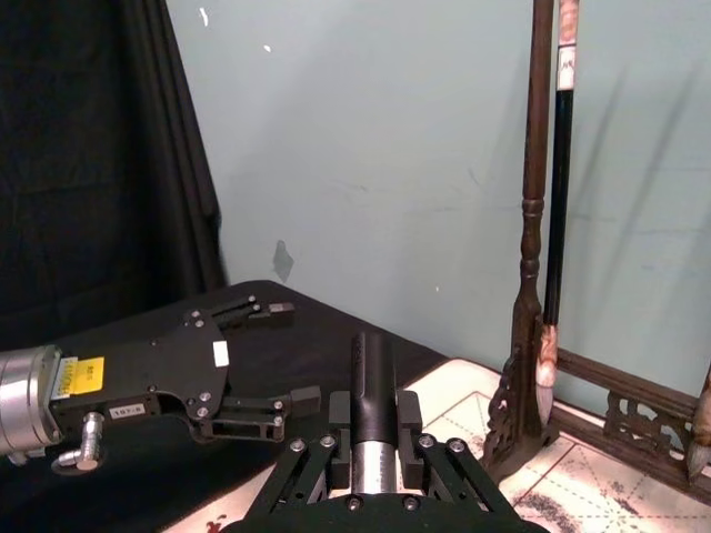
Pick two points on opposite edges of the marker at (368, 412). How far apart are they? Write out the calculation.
True size ≈ 1.6 cm
Edges: (351, 412), (397, 412)
Size in pixels = 397 - 351 = 46 px
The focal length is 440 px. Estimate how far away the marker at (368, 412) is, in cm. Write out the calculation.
Depth = focal length · true size / size in pixels = 440 · 1.6 / 46 = 15.3 cm
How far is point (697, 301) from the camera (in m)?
0.30
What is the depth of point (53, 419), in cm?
23.6
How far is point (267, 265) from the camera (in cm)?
75.9
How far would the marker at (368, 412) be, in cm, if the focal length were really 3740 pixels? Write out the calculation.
Depth = focal length · true size / size in pixels = 3740 · 1.6 / 46 = 130.1 cm
